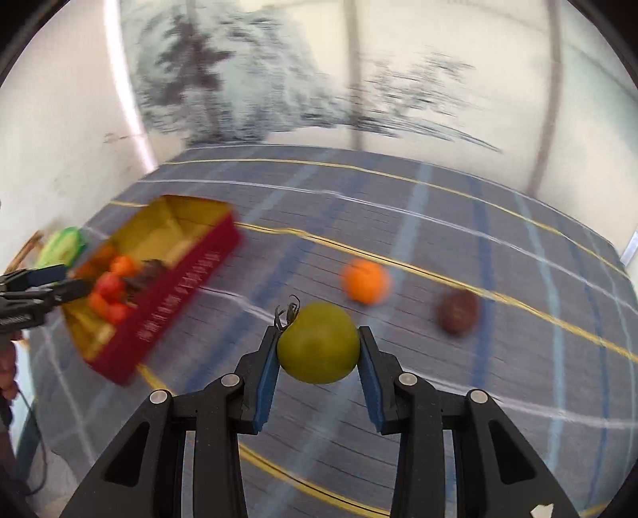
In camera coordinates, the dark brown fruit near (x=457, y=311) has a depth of 0.176 m.
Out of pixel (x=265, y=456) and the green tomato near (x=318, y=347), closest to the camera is the green tomato near (x=318, y=347).
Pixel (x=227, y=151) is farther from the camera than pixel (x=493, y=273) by 0.360 m.
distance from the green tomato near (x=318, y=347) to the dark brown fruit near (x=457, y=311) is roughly 0.141 m
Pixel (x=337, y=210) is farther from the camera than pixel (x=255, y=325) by 0.115 m.
